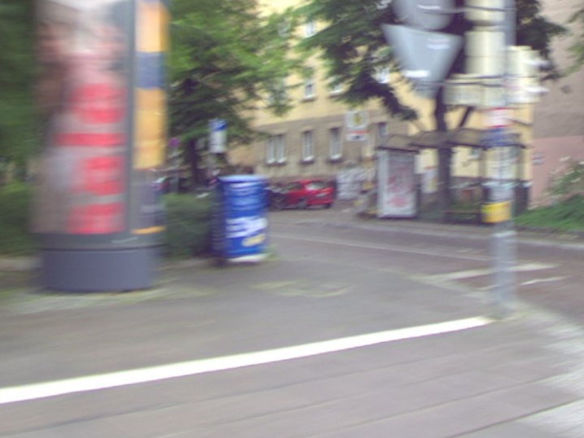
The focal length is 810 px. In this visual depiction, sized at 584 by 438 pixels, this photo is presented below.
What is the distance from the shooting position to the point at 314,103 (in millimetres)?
45586

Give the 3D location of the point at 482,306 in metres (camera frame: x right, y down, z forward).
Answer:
(2.21, 0.97, 9.17)

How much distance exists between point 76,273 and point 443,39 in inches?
193

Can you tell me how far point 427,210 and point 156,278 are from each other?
17060 mm

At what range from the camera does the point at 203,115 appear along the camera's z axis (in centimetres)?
3738

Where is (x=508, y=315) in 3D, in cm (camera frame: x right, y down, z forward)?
(228, 98, 836)

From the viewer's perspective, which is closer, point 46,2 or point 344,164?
point 46,2

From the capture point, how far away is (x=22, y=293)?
982 centimetres

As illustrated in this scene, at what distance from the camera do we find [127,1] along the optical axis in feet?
32.1

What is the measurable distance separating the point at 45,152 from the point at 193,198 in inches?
167

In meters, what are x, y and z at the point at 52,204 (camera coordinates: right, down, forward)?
(-2.76, -0.18, 9.81)

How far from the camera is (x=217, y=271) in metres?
12.1

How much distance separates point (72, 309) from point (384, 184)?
17.4 meters

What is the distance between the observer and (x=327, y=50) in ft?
86.7

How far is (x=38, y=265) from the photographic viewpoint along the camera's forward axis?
10.0 m

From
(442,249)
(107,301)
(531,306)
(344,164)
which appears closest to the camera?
(531,306)

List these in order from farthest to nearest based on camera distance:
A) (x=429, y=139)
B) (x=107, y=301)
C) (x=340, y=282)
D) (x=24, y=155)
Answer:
(x=429, y=139) > (x=24, y=155) > (x=340, y=282) > (x=107, y=301)

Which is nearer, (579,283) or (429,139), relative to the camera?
(579,283)

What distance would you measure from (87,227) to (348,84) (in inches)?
824

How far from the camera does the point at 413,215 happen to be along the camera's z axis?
2614cm

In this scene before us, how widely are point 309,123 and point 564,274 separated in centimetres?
3447

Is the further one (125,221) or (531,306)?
(125,221)

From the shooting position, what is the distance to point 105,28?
31.8 feet
